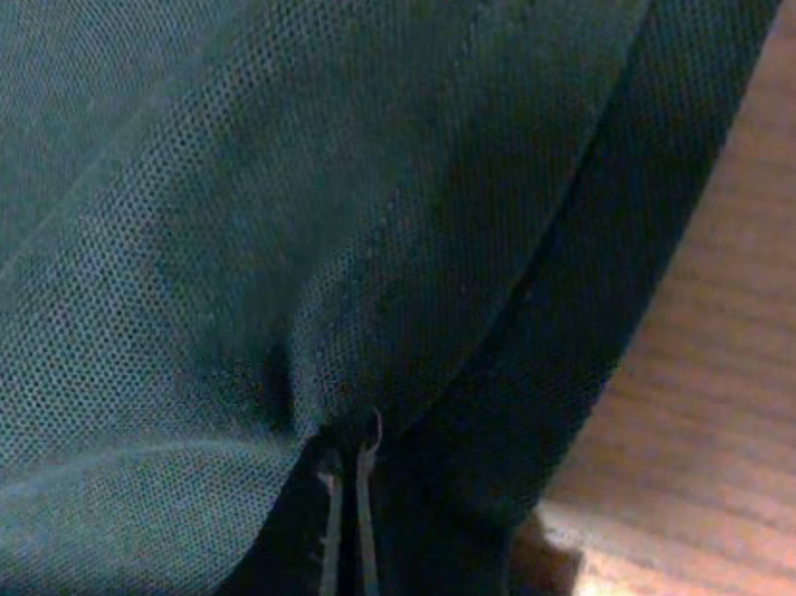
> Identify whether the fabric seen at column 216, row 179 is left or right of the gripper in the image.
left
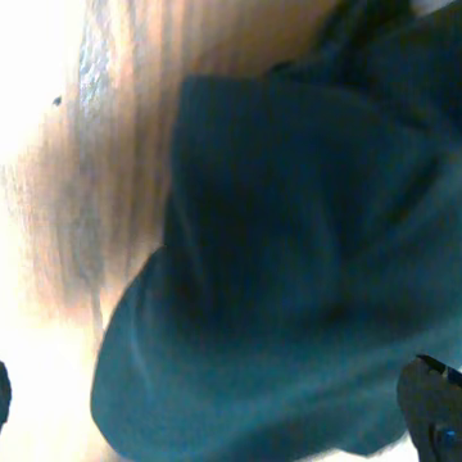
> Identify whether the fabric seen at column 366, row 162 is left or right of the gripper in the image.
right
